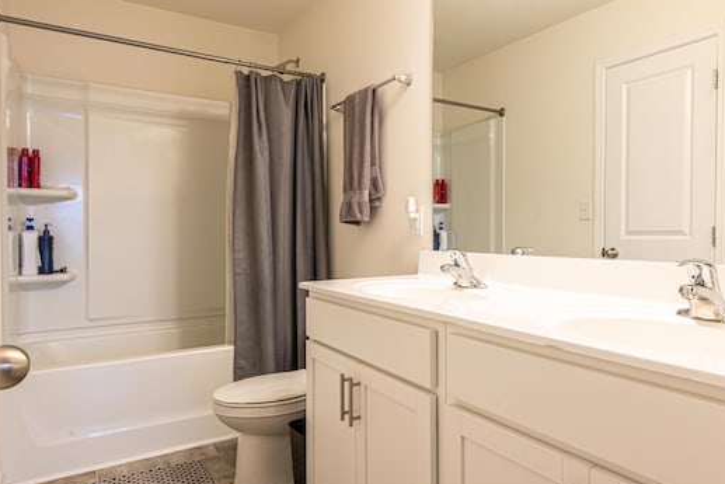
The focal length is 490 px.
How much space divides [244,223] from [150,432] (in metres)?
1.08

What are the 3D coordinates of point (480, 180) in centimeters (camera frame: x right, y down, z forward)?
(44, -23, 180)

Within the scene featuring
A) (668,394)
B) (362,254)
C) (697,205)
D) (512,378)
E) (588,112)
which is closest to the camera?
(668,394)

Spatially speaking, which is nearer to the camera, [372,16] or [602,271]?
[602,271]

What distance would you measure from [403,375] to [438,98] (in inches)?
45.5

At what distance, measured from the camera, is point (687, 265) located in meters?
1.01

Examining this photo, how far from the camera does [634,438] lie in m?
0.70

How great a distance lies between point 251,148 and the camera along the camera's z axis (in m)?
2.45

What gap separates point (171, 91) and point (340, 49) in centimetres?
118

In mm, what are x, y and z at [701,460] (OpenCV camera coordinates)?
(453, 292, 620)

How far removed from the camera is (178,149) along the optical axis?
3107 mm

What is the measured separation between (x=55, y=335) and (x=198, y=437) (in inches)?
40.3

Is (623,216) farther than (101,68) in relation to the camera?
No

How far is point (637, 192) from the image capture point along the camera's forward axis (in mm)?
1272

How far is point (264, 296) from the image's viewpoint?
2.44m

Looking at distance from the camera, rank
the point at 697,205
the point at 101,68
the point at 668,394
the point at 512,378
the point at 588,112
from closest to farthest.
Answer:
the point at 668,394, the point at 512,378, the point at 697,205, the point at 588,112, the point at 101,68

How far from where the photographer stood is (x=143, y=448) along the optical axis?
2359 millimetres

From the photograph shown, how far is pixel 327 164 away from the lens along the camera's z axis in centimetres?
271

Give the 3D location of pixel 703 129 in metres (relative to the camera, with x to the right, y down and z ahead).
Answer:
(0.82, -0.27, 1.12)

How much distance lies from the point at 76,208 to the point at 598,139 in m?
2.71

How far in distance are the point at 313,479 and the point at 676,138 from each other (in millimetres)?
1519

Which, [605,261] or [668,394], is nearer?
[668,394]

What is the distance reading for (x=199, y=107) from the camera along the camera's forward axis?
10.1ft
